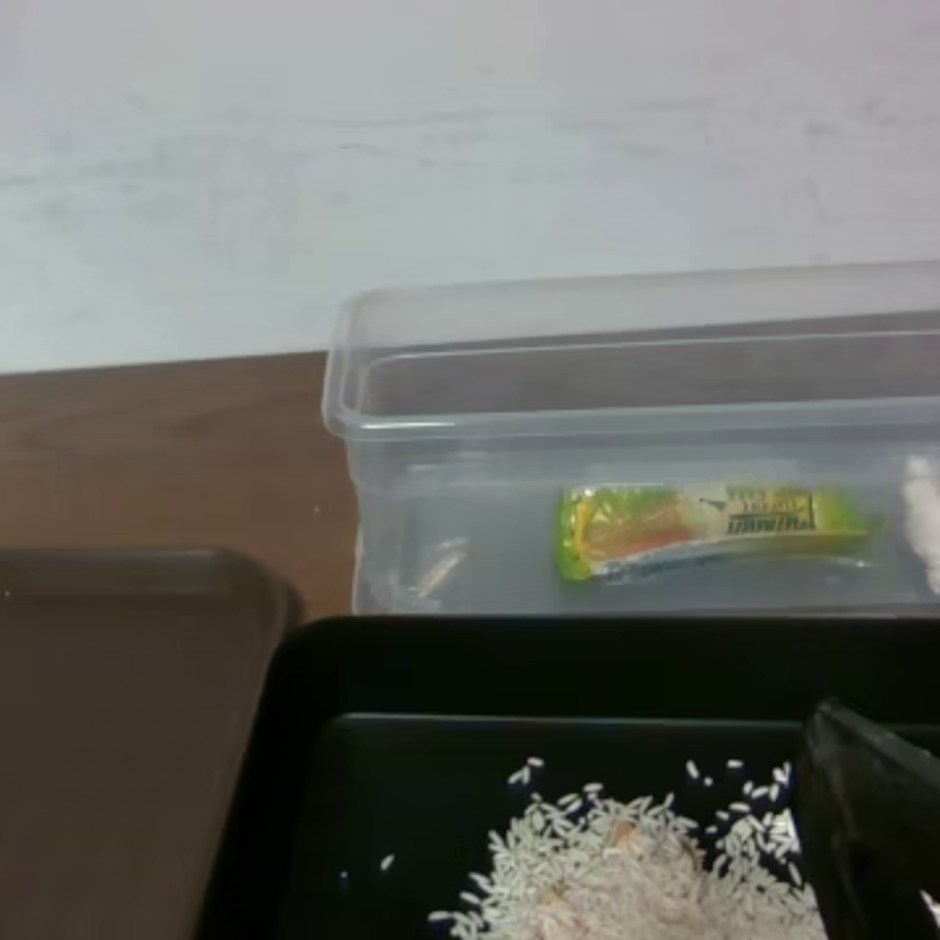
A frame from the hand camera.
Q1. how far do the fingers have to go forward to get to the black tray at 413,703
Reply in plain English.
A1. The forward offset of the black tray at 413,703 from the gripper's fingertips along the gripper's pointing direction is 17.7 centimetres.

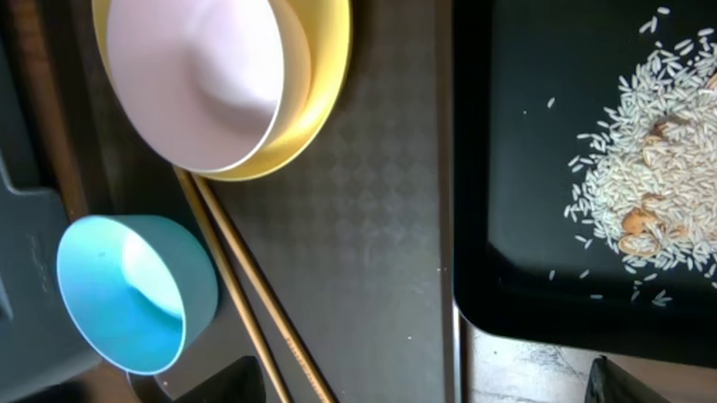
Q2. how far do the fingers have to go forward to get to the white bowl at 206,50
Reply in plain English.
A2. The forward offset of the white bowl at 206,50 from the gripper's fingertips along the gripper's pointing direction is 24.0 centimetres.

